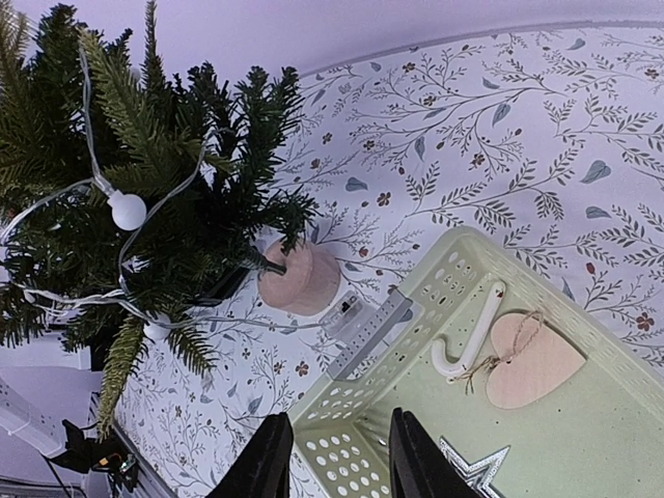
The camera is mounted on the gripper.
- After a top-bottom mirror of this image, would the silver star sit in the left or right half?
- right
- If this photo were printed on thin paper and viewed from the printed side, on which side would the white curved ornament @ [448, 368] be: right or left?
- right
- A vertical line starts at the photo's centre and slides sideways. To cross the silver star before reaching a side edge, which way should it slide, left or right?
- right
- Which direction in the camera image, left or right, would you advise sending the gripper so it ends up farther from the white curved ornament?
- left
